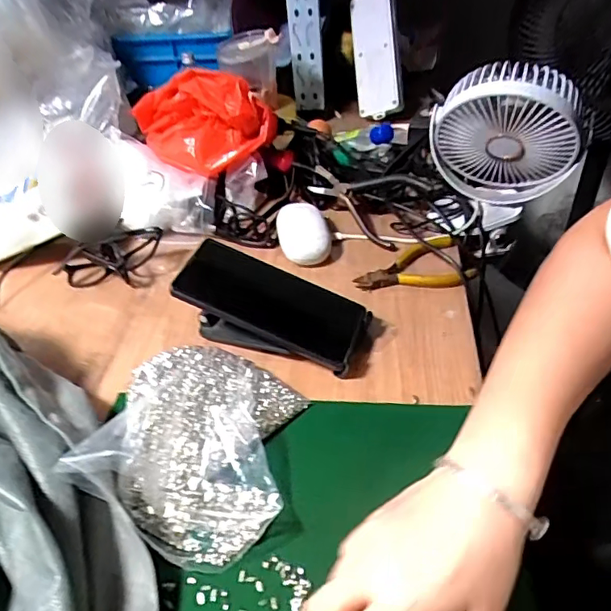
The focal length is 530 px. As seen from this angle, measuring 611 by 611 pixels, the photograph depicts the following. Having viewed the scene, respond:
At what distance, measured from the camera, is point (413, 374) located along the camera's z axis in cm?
45.4

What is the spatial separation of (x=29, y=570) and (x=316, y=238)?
39.2cm

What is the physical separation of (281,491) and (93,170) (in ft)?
1.405

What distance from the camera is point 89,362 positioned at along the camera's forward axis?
1.619ft

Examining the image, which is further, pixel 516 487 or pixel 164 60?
pixel 164 60

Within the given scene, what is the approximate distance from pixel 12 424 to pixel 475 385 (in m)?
0.350

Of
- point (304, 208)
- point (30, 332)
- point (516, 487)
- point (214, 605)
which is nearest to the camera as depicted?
point (516, 487)

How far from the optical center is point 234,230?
0.646 m

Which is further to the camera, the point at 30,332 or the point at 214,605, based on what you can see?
the point at 30,332

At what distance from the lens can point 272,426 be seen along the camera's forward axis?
1.339 ft

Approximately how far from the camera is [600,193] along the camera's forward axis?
3.362 ft

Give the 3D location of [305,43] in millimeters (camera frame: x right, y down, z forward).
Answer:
(-1, -433, 870)

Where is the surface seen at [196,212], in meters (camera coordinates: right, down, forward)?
(-0.130, -0.111, 0.624)

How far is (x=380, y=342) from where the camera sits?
1.598 ft

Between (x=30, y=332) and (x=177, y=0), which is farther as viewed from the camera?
(x=177, y=0)

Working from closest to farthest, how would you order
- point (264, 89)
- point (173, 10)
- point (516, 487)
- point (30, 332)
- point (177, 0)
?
point (516, 487) < point (30, 332) < point (264, 89) < point (173, 10) < point (177, 0)

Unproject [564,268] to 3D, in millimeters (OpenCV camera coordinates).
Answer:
(170, -24, 345)

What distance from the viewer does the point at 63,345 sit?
51.4cm

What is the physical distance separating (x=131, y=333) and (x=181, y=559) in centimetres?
24.2

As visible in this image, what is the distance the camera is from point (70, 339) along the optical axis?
0.521m

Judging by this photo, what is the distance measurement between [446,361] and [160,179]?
0.394m

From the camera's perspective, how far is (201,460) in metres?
0.384

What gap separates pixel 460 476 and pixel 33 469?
0.265 metres
